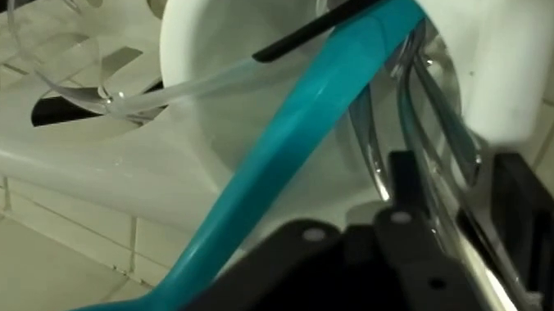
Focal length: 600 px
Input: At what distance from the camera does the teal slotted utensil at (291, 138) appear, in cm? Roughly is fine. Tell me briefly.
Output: Along the camera's viewing axis, the teal slotted utensil at (291, 138) is 21cm out.
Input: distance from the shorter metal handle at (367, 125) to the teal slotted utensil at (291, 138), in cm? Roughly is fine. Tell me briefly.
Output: From the shorter metal handle at (367, 125) to the teal slotted utensil at (291, 138) it is 3cm.
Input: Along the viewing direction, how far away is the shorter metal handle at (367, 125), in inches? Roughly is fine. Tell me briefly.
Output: Looking through the camera, the shorter metal handle at (367, 125) is about 9in away.
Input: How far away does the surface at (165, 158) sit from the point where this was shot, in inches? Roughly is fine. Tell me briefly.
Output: Measured from the camera, the surface at (165, 158) is 10in away.
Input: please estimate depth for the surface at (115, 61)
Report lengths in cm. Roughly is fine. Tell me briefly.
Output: The surface at (115, 61) sits 31cm from the camera.
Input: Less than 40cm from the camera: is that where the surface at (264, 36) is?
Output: yep
